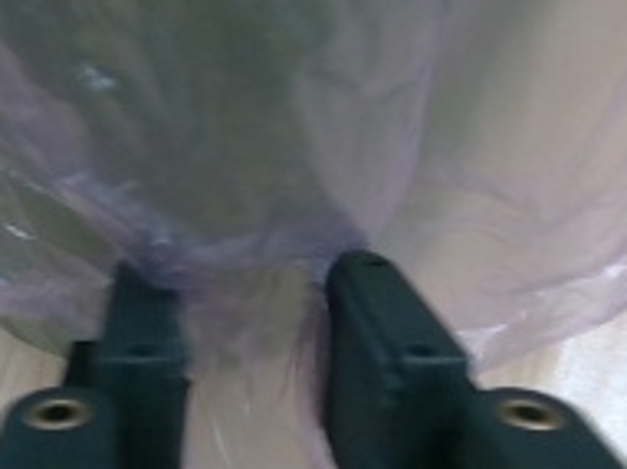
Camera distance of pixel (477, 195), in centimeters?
13.3 cm
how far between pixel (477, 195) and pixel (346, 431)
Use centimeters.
5.8 cm
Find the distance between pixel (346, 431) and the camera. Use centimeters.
9.0 cm
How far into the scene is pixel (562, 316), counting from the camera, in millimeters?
169 mm
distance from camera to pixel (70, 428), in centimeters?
6.6 cm
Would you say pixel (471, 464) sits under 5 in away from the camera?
yes
